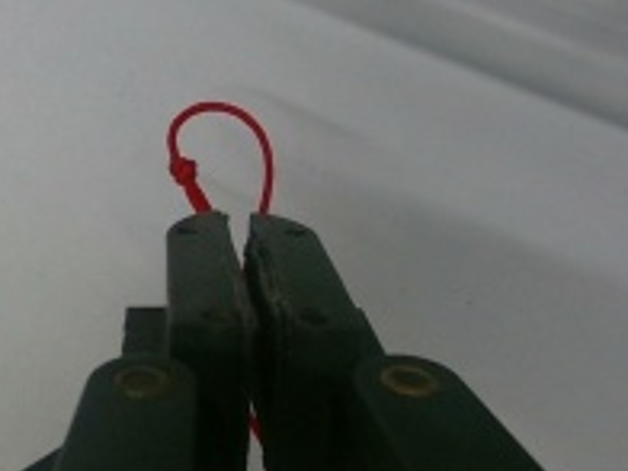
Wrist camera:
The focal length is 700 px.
Q1. If you stretched a string from the point at column 91, row 110 straight to the point at column 559, row 17, how long would it be?
A1. 9.4 cm

Q2. What's the camera depth reading for the point at column 414, row 206?
A2. 14.1 cm

Q3. Check whether the distance from the camera to the point at column 341, row 213 is below 6 cm. (Y/N)
A3. N

Q4. How much is the distance from the point at column 414, row 206 to the point at column 584, row 322?
A4. 3.6 cm

Q5. Estimate the camera's range to the point at column 91, row 110.
A5. 14.5 cm

